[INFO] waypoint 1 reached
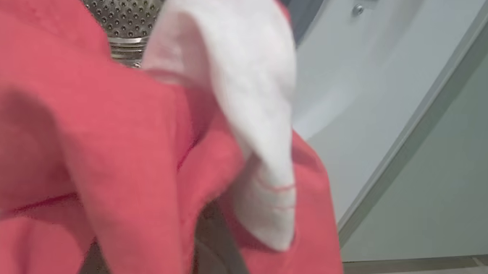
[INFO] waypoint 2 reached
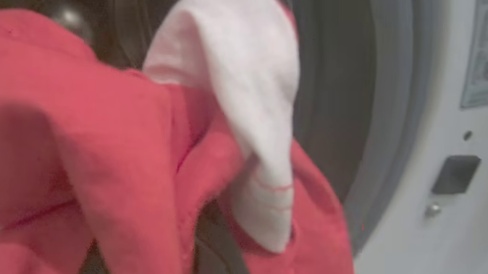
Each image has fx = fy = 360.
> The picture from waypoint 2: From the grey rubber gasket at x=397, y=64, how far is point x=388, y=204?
Approximately 75 mm.
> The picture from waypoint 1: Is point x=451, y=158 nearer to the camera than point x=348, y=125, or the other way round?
That's point x=348, y=125.
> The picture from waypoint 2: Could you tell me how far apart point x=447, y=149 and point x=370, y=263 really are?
Just about 71 mm.
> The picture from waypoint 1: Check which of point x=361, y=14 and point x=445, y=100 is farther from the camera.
I think point x=445, y=100.
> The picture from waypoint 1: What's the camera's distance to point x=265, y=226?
About 86 mm from the camera.
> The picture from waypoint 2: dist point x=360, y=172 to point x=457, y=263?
Roughly 101 mm.
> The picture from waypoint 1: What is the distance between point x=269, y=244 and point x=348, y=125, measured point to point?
~309 mm
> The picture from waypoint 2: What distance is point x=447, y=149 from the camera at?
Estimated at 182 mm.
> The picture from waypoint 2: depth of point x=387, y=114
That's 158 mm.
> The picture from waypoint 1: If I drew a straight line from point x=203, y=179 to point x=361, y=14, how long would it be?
~287 mm
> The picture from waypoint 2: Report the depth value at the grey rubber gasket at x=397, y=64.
Estimated at 147 mm.
